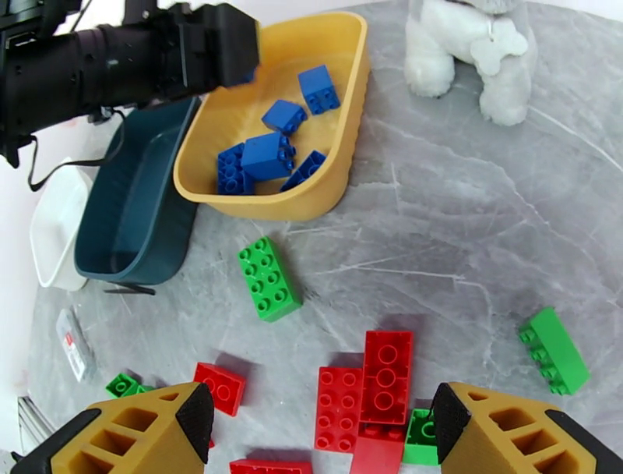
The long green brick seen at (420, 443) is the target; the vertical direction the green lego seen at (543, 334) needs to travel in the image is down.
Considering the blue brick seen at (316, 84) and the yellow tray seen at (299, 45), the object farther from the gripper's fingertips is the yellow tray.
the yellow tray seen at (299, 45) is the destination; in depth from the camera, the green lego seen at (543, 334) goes farther
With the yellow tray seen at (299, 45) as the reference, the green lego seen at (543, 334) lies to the right in the picture.
